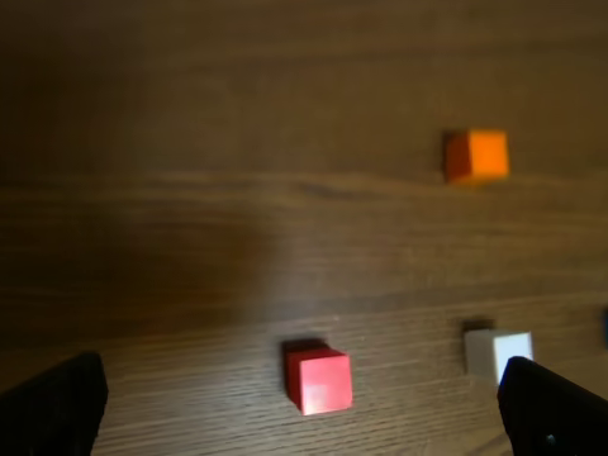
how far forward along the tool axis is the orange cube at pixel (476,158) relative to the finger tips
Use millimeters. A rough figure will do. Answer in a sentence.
In the pointing direction, the distance still to close between the jaws and the orange cube at pixel (476,158) is 179 mm.
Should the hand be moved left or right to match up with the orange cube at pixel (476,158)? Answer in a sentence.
The orange cube at pixel (476,158) is positioned to the gripper's right.
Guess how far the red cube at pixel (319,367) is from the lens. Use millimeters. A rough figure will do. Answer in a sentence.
The distance from the camera to the red cube at pixel (319,367) comes out to 205 mm.
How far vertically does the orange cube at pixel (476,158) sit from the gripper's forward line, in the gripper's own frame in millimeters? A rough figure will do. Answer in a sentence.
Viewed through the wrist-mounted camera, the orange cube at pixel (476,158) is displaced vertically from the gripper's boresight by 1 mm up.
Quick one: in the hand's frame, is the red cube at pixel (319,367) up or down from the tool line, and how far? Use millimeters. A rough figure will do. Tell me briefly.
Move the gripper 79 mm down.
